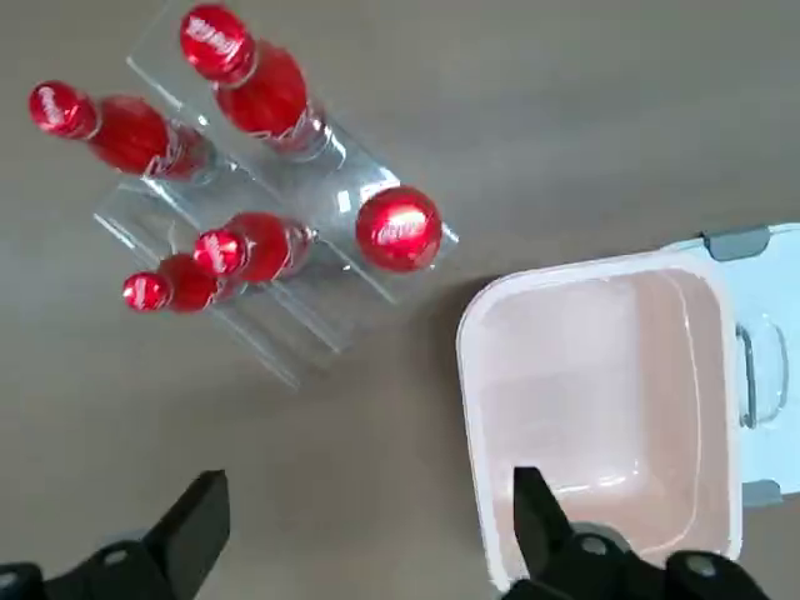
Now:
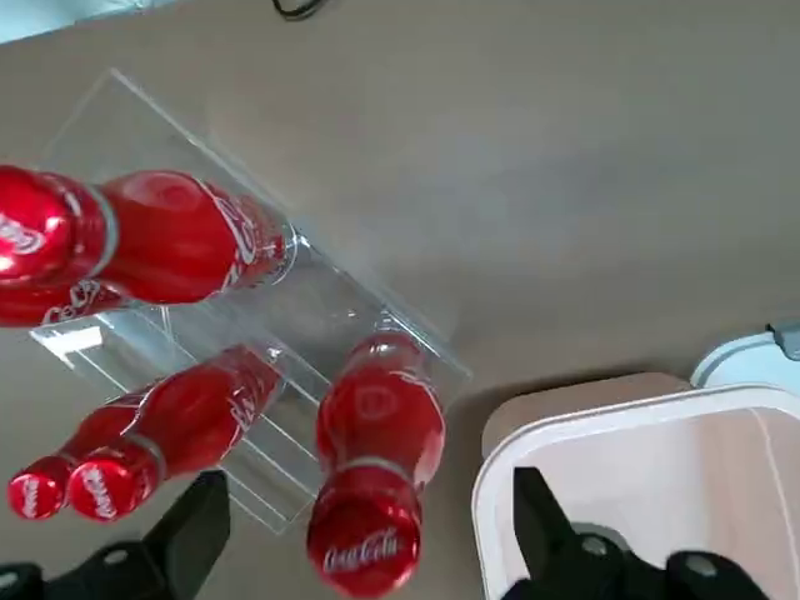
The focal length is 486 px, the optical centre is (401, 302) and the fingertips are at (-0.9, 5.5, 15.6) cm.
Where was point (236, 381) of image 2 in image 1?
[287, 227]
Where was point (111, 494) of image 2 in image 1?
[223, 255]
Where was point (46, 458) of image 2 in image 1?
[149, 273]
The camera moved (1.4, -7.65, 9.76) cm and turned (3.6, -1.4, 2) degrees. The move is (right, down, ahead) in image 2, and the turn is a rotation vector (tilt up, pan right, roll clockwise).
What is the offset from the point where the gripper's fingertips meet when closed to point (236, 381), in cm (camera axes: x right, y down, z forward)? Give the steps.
In image 1: (287, 227)
Lens distortion: small
With the camera's turn undone = (287, 227) rotated by (-3.6, 1.4, -2) degrees = (298, 262)
Shift in y = 262 - 381 = -119 px
Pixels from centre = 262 - 302 = -40 px
Depth = (focal length × move down - pixels from centre × move ahead) / shift = (486 × (-7.65) - (-40) × 9.76) / (-119) = (-3717.9 - (-390.4)) / (-119) = -3327.5 / (-119) = 28.0 cm
Right of the camera = (x - centre x) × depth / focal length = (236 - 401) × 28.0 / 486 = -9.5 cm
Down from the camera = (y - centre y) × depth / focal length = (381 - 302) × 28.0 / 486 = 4.6 cm
From the fingertips = (right, down, depth) - fingertips = (-9.5, 4.6, 28.0) - (-0.9, 5.5, 15.6) = (-8.6, -0.9, 12.4) cm
Between the fingers? no
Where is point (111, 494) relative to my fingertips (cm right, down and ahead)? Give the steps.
In image 1: (223, 255)
Lens distortion: small
With the camera's turn undone = (223, 255) rotated by (-3.6, 1.4, -2) degrees = (236, 292)
Shift in y = 292 - 494 = -202 px
Pixels from centre = 292 - 302 = -10 px
Depth = (focal length × move down - pixels from centre × move ahead) / shift = (486 × (-7.65) - (-10) × 9.76) / (-202) = (-3717.9 - (-97.6)) / (-202) = -3620.3 / (-202) = 17.9 cm
Right of the camera ≈ -10.8 cm
Down from the camera ≈ 7.2 cm
From the fingertips = (right, down, depth) - fingertips = (-10.8, 7.2, 17.9) - (-0.9, 5.5, 15.6) = (-9.9, 1.7, 2.3) cm
Between the fingers? no
